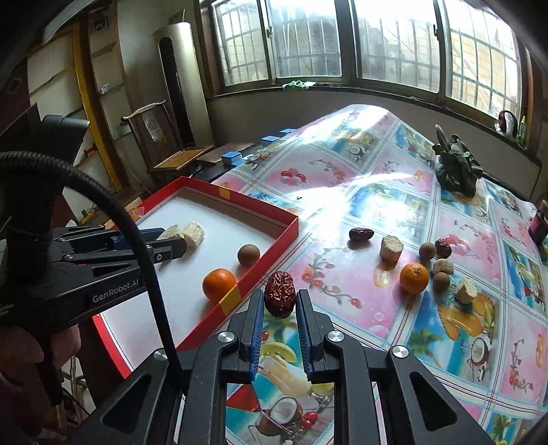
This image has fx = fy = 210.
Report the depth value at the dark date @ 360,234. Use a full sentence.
Along the camera's viewing axis, the dark date @ 360,234 is 24.6 centimeters out.
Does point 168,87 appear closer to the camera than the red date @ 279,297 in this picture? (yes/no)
no
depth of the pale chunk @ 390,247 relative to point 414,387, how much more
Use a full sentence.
The extra depth of the pale chunk @ 390,247 over point 414,387 is 17.0 centimeters.
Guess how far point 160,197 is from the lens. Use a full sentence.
Seen from the camera, point 160,197 lies at a depth of 34.7 centimeters.
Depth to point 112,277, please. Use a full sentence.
The picture puts point 112,277 at a depth of 8.5 centimeters.
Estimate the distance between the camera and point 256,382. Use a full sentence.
Along the camera's viewing axis, point 256,382 is 15.2 centimeters out.
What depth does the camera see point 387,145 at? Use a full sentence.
In camera coordinates, point 387,145 has a depth of 40.5 centimeters.
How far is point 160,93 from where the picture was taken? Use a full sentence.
The picture puts point 160,93 at a depth of 128.9 centimeters.
